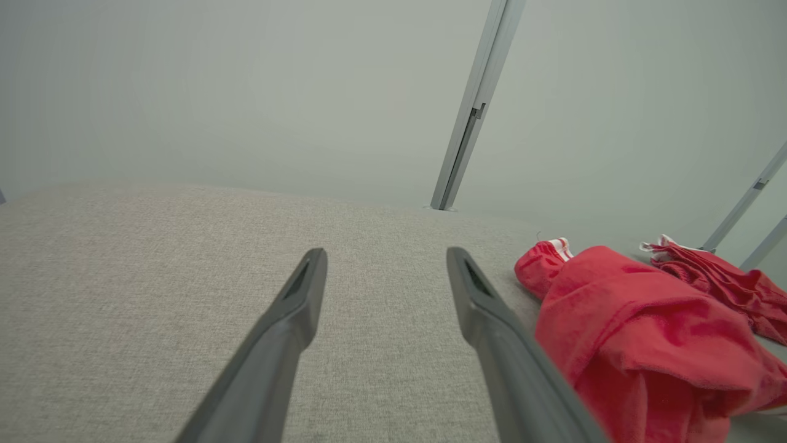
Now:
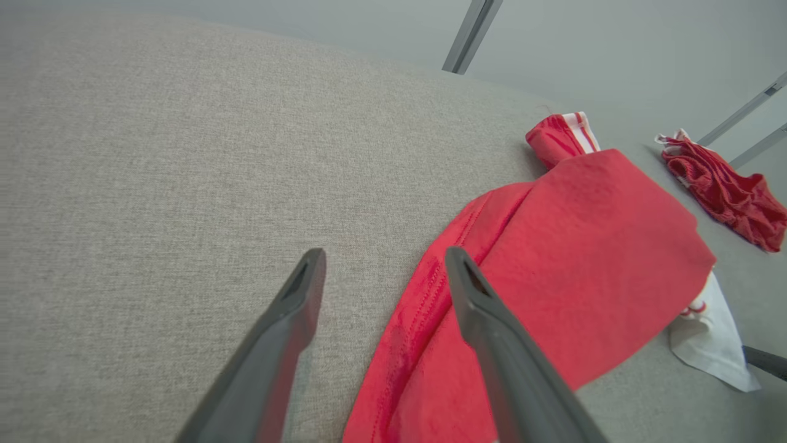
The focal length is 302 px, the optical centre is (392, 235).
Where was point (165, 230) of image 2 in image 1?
[103, 373]
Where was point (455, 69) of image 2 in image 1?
[441, 206]
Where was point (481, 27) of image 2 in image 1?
[460, 169]
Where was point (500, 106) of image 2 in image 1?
[469, 234]
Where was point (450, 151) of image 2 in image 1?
[409, 280]
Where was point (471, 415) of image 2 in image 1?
out of view
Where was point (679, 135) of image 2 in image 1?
[663, 241]
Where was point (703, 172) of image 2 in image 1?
[697, 275]
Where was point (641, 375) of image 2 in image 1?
out of view
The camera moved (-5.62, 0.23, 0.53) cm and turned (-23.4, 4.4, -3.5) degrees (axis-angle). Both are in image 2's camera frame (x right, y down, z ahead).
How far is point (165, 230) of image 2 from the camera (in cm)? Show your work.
In image 1: (103, 373)
Lens distortion: too large to triangulate
Depth ~ 15.9 cm
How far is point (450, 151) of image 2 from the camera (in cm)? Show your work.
In image 1: (409, 280)
Lens distortion: small
Corrected for the turn = (409, 280) rotated by (23.4, -4.4, 3.5) degrees = (387, 155)
Shift in x = 387 - 450 = -63 px
Pixels from centre = 387 - 392 = -5 px
Depth = (focal length * move right - pixels from centre * move ahead) / shift = (302 * (-5.62) - (-5) * 0.53) / (-63) = (-1697.24 - (-2.65)) / (-63) = -1694.59 / (-63) = 26.9 cm
